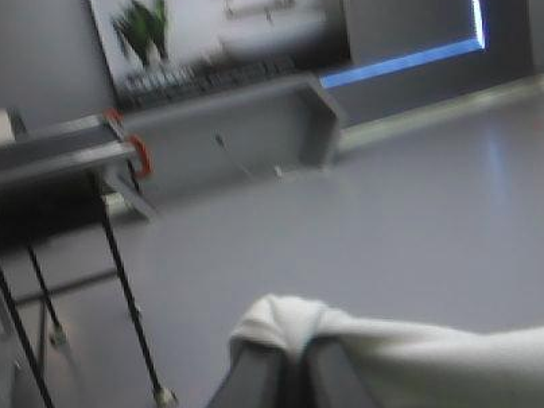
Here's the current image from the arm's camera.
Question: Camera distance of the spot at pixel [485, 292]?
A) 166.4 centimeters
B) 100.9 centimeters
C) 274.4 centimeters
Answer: C)

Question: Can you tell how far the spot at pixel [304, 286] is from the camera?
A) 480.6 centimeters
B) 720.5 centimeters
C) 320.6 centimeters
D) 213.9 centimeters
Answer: C)

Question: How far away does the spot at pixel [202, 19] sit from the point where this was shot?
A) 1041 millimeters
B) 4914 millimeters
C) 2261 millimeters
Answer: B)

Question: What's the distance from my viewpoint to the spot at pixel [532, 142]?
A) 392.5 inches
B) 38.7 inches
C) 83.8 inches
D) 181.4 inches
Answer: D)

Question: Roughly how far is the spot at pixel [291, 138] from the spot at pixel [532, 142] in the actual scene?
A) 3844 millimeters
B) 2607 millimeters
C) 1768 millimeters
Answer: C)

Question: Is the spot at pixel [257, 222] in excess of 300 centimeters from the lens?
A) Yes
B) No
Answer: A)

